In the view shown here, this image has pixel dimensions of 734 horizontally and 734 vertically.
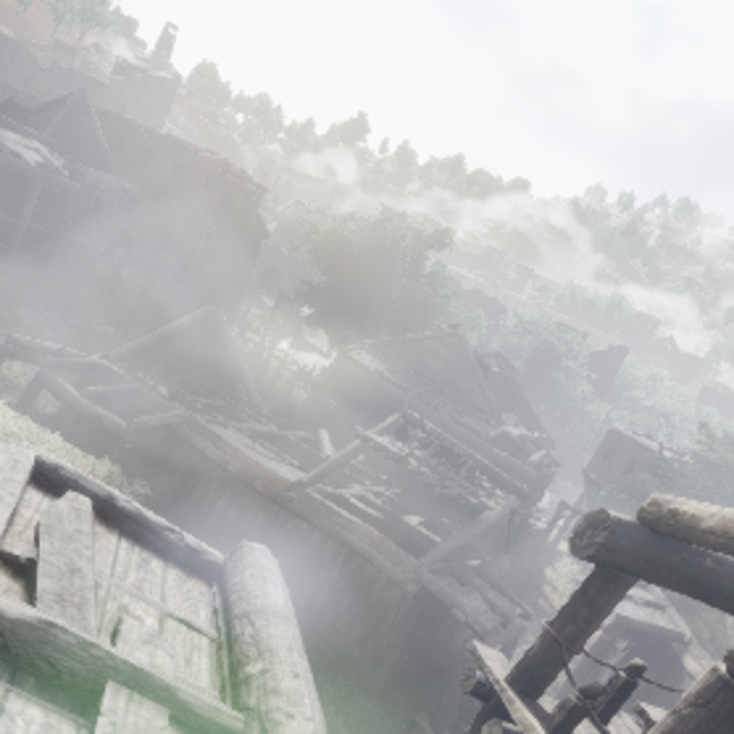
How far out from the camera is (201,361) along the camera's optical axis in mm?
34009

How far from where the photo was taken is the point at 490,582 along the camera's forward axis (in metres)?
26.4

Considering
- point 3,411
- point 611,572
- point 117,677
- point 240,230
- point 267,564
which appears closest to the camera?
point 117,677

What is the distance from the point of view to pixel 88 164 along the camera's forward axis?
1719 inches

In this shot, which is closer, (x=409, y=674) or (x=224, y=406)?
(x=409, y=674)

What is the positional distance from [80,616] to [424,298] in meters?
53.8

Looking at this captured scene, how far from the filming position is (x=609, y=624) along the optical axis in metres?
27.4

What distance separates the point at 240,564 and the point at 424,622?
19.3 m

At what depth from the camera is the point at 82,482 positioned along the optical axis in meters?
6.35

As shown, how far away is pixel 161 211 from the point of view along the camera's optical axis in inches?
1872

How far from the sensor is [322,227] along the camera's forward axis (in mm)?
55002

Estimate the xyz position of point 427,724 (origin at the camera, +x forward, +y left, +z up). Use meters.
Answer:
(21.50, -1.53, -9.43)

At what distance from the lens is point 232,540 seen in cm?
2527

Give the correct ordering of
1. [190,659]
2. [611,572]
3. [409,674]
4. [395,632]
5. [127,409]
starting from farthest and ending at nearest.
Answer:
[127,409], [409,674], [395,632], [611,572], [190,659]

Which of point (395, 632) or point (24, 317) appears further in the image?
point (24, 317)

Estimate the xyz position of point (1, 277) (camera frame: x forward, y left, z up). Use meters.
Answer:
(35.61, 15.98, 3.80)

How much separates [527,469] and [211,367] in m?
15.6

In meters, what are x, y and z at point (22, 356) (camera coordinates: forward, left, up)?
(28.71, 12.22, 0.31)

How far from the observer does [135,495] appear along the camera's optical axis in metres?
20.0

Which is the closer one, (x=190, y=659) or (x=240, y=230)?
(x=190, y=659)

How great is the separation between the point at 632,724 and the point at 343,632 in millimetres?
13777

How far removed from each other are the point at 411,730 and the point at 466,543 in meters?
5.89

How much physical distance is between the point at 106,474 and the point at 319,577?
25.2 feet
